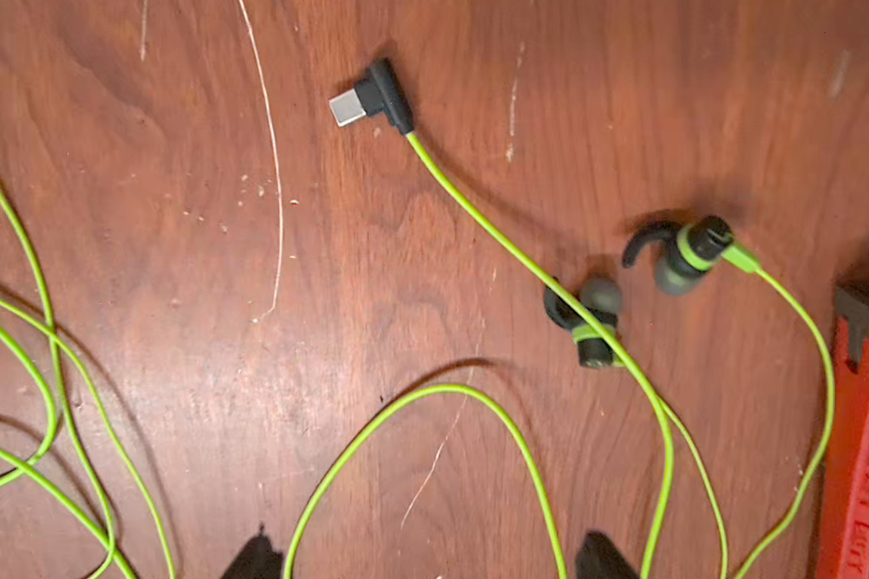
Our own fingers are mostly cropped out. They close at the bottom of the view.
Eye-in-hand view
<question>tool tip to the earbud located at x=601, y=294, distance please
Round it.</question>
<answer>4 in</answer>
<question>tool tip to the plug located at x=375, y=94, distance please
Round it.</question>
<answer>4 in</answer>
